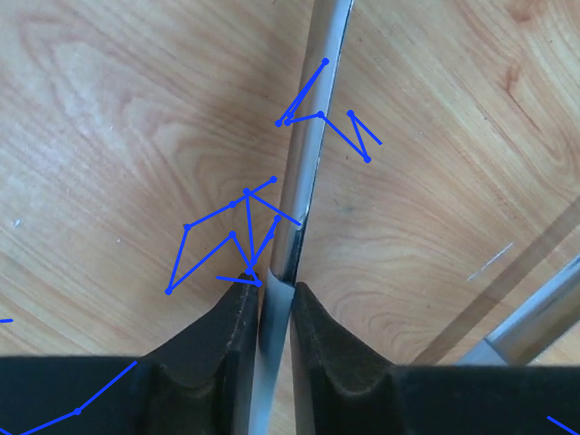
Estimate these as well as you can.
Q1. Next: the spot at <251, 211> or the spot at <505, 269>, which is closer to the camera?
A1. Pretty sure it's the spot at <251, 211>.

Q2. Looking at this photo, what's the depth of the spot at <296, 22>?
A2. Looks like 13.1 cm.

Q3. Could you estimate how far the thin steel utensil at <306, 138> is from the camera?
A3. The camera is 13.9 cm from the thin steel utensil at <306, 138>.

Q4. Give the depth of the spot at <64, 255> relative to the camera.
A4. Maybe 13.6 cm.

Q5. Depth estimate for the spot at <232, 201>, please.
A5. 14.3 cm.

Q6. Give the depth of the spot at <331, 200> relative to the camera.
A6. The camera is 15.0 cm from the spot at <331, 200>.

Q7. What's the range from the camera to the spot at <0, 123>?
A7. Its depth is about 12.2 cm.

